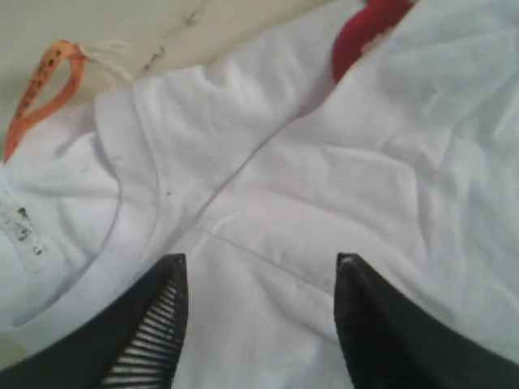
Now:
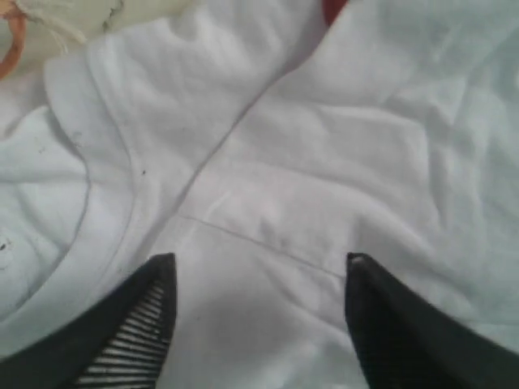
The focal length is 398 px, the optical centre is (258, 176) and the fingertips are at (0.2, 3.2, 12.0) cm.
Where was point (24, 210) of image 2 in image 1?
[62, 221]
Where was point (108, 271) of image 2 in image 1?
[129, 278]
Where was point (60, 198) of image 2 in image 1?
[94, 212]
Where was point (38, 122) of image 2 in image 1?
[84, 146]
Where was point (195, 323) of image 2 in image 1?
[201, 331]
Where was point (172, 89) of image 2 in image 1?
[201, 125]
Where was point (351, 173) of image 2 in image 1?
[349, 205]
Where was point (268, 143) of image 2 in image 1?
[278, 174]
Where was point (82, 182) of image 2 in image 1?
[114, 199]
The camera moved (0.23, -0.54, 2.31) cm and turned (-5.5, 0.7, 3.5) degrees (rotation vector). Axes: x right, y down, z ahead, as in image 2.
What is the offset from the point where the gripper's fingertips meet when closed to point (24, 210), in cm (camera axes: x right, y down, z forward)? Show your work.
Same point in image 1: (62, 221)
Lens distortion: small
Without the rotation = (62, 221) rotated by (5.5, -0.7, -3.5) degrees = (59, 195)
Parallax in x = 59 − 24 = 35 px
Pixels from centre = 59 − 258 = -199 px
Depth = (focal length × move right − pixels from centre × move ahead) / parallax = (398 × 0.23 − (-199) × 2.31) / 35 = (91.54 − (-459.69)) / 35 = 551.23 / 35 = 15.7 cm
Right of the camera ≈ -9.0 cm
Down from the camera ≈ 1.3 cm
From the fingertips = (right, down, depth) − fingertips = (-9.0, 1.3, 15.7) − (0.2, 3.2, 12.0) = (-9.2, -1.9, 3.7) cm
Is that point where the fingertips would close? no
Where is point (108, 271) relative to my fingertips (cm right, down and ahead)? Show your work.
Same point in image 1: (129, 278)
Lens distortion: small
Without the rotation = (129, 278) rotated by (5.5, -0.7, -3.5) degrees = (132, 246)
Parallax in y = 246 − 271 = -25 px
Pixels from centre = 246 − 176 = 70 px
Depth = (focal length × move down − pixels from centre × move ahead) / parallax = (398 × (-0.54) − 70 × 2.31) / (-25) = (-214.92 − 161.7) / (-25) = -376.62 / (-25) = 15.1 cm
Right of the camera = (x − centre x) × depth / focal length = (108 − 258) × 15.1 / 398 = -5.7 cm
Down from the camera = (y − centre y) × depth / focal length = (271 − 176) × 15.1 / 398 = 3.6 cm
From the fingertips = (right, down, depth) − fingertips = (-5.7, 3.6, 15.1) − (0.2, 3.2, 12.0) = (-5.9, 0.4, 3.1) cm
Is that point where the fingertips would close? no
